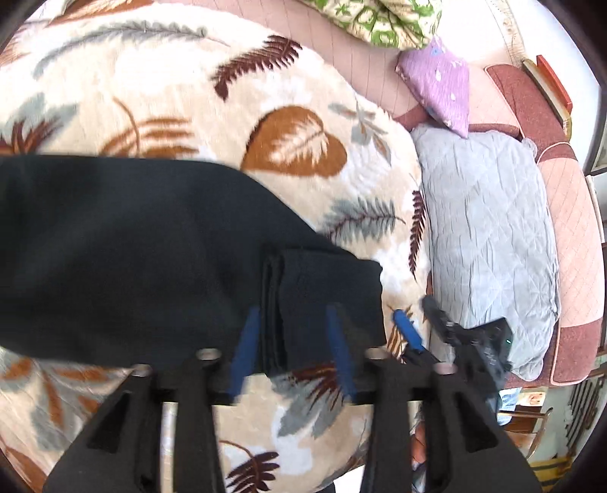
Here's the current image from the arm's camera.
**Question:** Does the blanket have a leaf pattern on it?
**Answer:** Yes, the blanket is printed with leaves.

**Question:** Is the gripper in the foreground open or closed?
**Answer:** It is open.

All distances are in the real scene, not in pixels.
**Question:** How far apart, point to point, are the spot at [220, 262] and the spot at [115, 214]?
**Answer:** 8.2cm.

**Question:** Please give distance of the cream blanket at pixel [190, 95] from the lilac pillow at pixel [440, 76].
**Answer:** 49.4cm.

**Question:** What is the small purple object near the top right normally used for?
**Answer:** It is a pillow, normally used for resting against or as decoration.

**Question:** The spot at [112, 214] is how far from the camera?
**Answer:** 11.4cm.

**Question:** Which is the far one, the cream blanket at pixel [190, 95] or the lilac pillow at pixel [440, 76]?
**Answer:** The lilac pillow.

